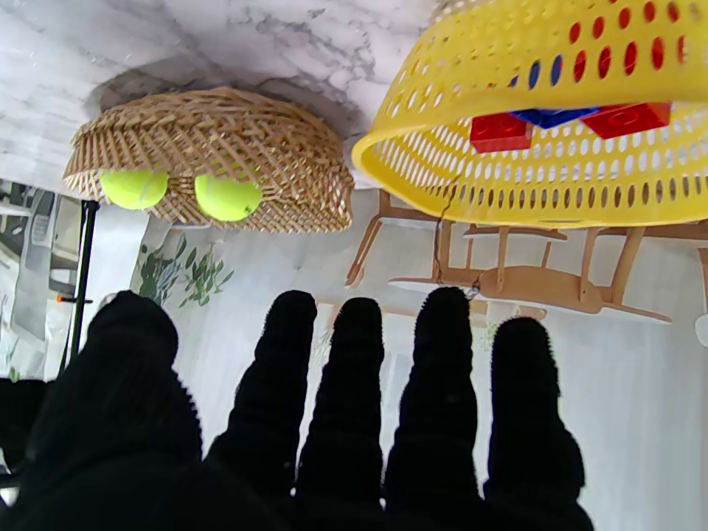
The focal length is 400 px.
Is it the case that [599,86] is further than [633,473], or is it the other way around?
[633,473]

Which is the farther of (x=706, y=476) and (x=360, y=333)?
(x=706, y=476)

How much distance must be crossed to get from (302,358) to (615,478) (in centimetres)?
62.5

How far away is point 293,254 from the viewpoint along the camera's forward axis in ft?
2.848

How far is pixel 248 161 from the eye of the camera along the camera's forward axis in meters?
0.278

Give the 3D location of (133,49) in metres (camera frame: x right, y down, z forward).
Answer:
(-0.144, -0.142, 0.260)

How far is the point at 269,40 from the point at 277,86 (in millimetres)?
52

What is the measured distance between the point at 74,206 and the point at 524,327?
159.7 cm

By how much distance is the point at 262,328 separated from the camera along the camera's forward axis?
0.849 metres

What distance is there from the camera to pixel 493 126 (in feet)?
0.806

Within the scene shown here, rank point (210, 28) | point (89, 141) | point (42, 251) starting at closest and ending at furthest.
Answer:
1. point (210, 28)
2. point (89, 141)
3. point (42, 251)

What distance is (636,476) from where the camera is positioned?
0.553 metres

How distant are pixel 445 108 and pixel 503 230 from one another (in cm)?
57.4

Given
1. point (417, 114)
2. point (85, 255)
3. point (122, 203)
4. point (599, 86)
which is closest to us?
point (599, 86)

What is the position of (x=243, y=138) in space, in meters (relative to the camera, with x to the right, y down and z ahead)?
(-0.076, -0.087, 0.275)

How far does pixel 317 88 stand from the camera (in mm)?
281

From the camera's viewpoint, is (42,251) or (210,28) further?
(42,251)

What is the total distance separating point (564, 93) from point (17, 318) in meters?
2.070

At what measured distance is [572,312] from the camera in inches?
24.63

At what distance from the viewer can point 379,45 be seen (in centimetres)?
22.8

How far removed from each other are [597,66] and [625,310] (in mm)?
592

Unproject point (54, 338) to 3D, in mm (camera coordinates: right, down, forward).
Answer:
(-1055, 255, 1341)

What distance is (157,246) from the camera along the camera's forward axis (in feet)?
3.581
